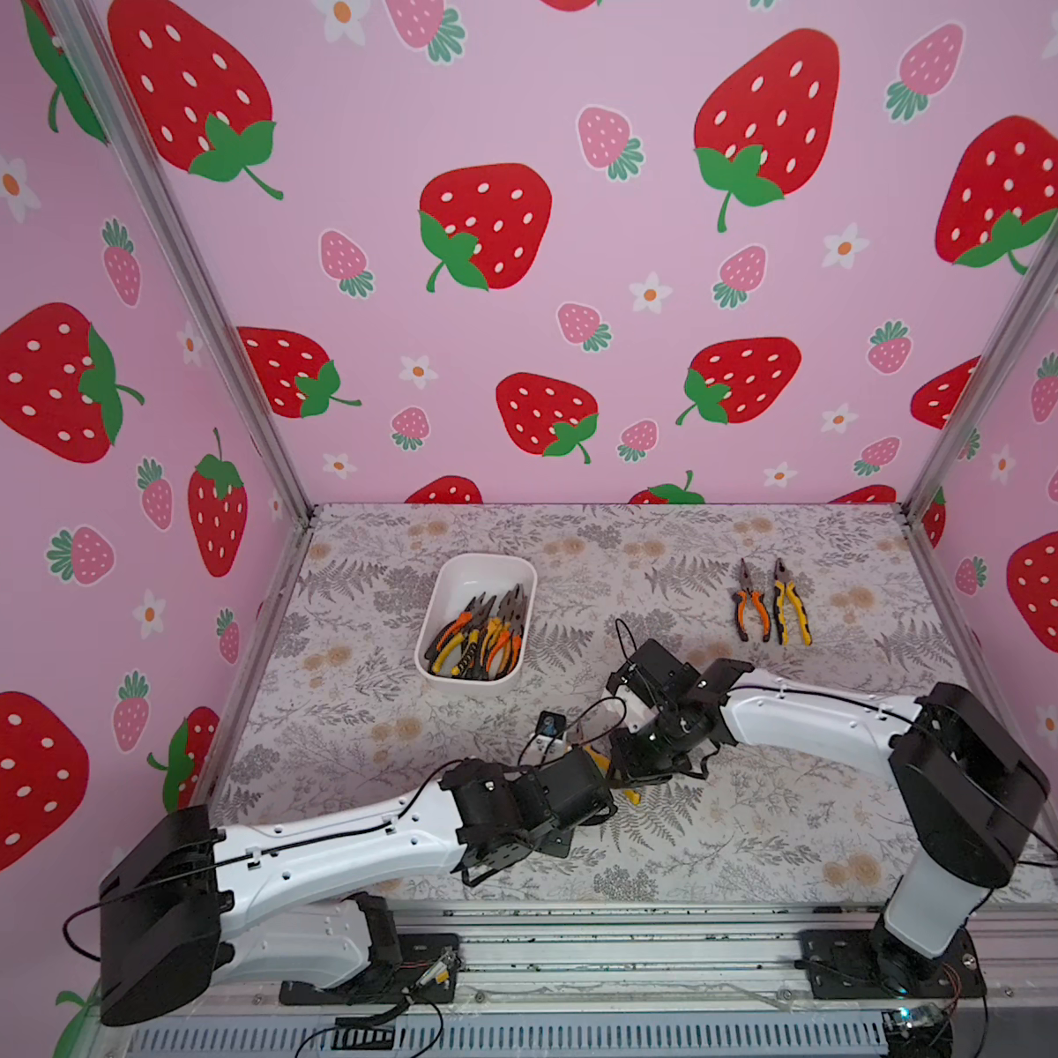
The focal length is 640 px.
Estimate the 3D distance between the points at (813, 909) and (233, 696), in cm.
90.9
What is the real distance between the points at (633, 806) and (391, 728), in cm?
36.8
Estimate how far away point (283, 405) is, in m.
1.095
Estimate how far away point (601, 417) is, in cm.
112.5
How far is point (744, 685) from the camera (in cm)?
63.6
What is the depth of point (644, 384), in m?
1.078
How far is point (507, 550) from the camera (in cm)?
117.2
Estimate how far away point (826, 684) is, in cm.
99.9
